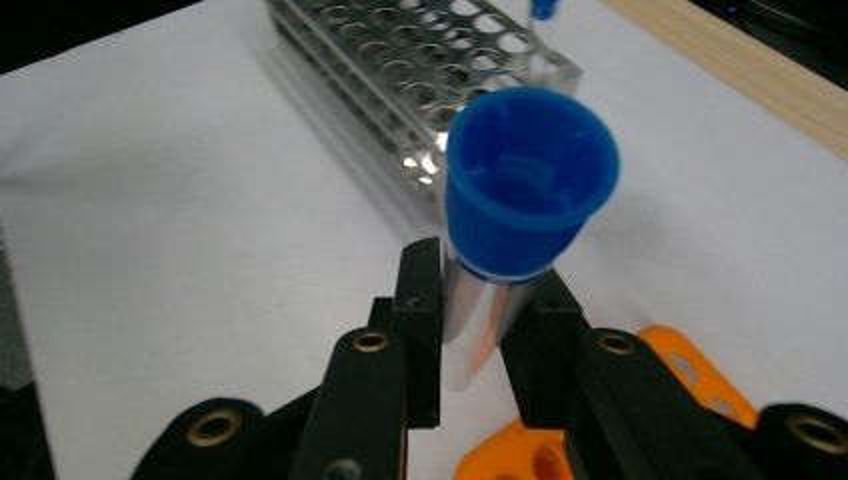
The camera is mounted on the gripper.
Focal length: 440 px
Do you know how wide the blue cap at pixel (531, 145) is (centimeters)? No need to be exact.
2 cm
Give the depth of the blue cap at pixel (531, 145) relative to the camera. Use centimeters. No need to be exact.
6 cm
